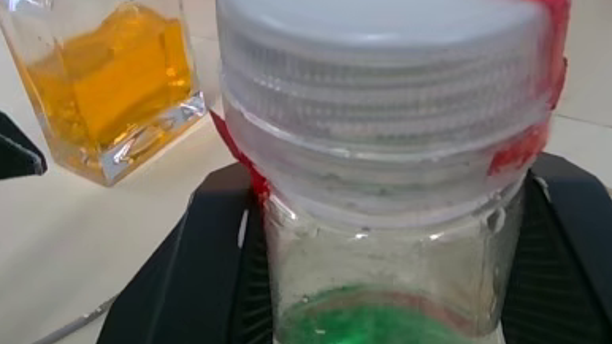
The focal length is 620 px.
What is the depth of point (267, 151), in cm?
6.6
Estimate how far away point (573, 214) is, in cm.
6.9
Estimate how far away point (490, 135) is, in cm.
6.2
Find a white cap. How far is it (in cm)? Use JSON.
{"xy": [382, 73], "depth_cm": 5.7}
